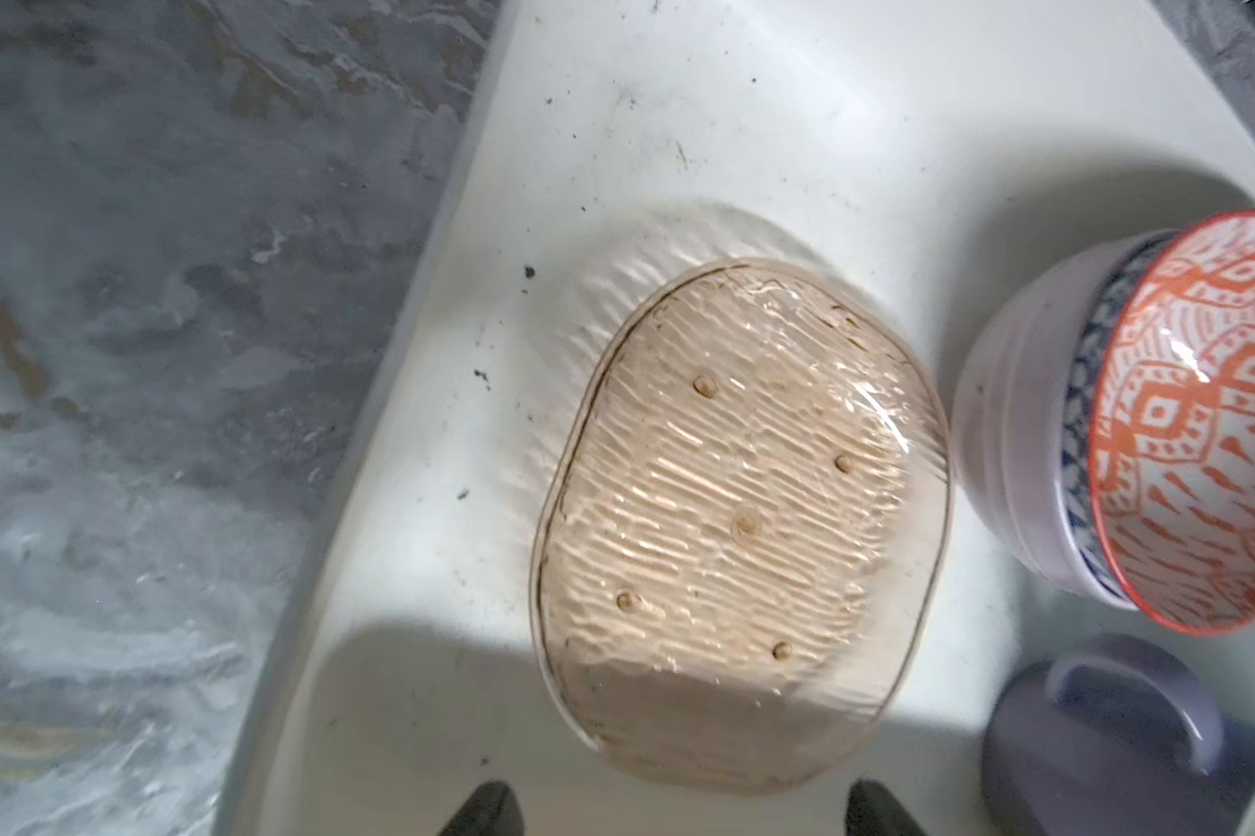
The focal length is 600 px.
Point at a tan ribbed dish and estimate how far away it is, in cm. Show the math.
Location: (743, 529)
Edges: (666, 780), (822, 283)
Size in the image = √((822 − 666)² + (780 − 283)²) = 521 px
Actual size ≈ 16.5 cm
Distance = focal length × actual size ÷ size in the image = 600 × 16.5 ÷ 521 = 19.0 cm
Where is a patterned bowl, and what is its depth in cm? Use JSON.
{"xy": [1228, 390], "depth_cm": 22.0}
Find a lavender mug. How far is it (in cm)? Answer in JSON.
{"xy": [1162, 801], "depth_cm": 20.9}
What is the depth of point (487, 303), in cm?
16.0
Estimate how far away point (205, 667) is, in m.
0.141
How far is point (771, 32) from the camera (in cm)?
18.9
